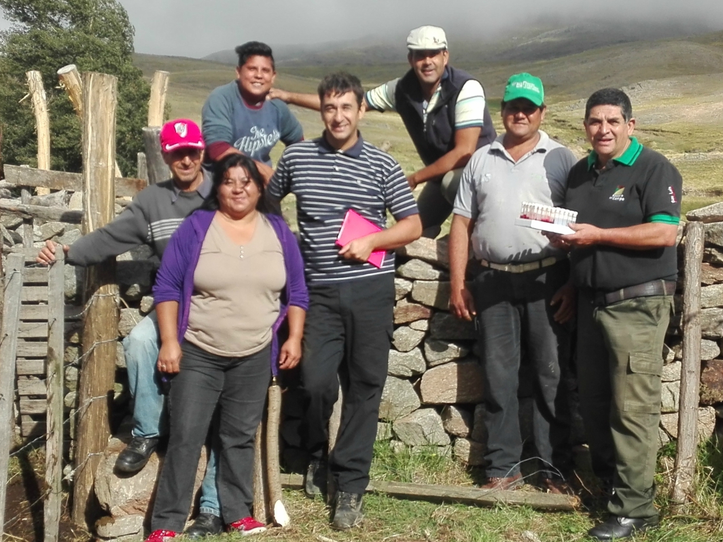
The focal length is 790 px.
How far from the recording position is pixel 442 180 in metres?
6.06

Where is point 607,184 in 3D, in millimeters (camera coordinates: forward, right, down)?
(4775, 1495, -526)

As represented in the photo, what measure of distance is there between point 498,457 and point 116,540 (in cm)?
262

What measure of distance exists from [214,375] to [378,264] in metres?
1.23

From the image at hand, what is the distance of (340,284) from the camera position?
500cm

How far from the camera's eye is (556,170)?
515 cm

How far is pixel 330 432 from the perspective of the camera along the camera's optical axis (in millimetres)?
5755

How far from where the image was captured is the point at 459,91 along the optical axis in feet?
18.4

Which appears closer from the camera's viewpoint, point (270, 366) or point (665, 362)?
point (270, 366)

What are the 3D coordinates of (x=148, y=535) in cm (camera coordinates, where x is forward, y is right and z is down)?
(516, -139, 172)

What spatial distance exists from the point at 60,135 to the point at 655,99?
56.1 metres

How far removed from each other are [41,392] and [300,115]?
6204cm

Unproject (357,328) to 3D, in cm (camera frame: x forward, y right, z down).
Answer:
(502, -3, 36)

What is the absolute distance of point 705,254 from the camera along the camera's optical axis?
5.92 metres

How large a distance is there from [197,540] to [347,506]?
0.96m

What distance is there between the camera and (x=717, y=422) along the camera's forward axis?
605 centimetres

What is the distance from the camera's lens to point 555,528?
16.8ft

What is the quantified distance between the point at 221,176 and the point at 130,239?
91cm

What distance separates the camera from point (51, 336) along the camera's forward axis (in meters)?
5.51
